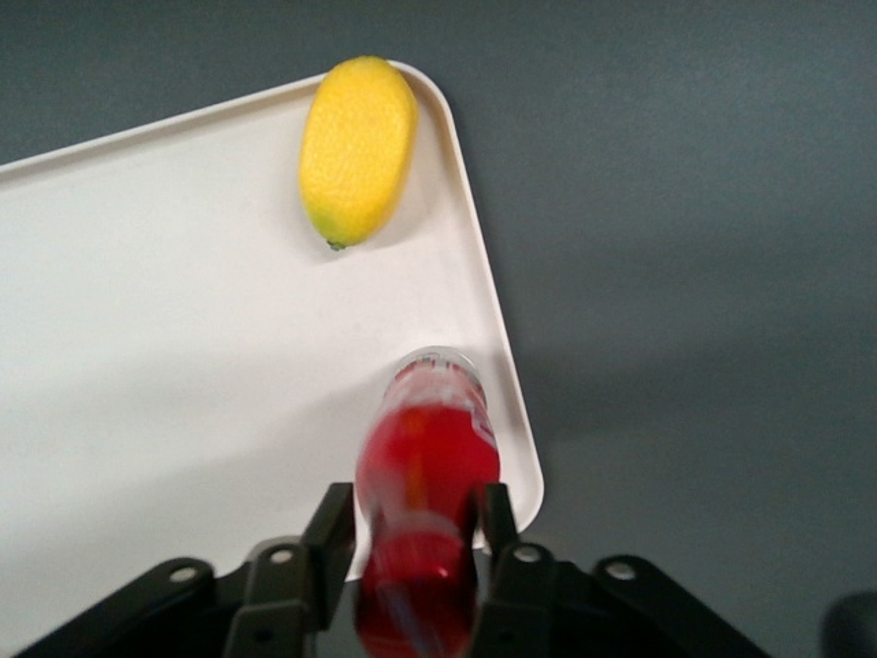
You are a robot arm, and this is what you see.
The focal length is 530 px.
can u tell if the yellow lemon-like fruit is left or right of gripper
left
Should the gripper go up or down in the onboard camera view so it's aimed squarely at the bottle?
up
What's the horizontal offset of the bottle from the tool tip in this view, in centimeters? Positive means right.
0.6
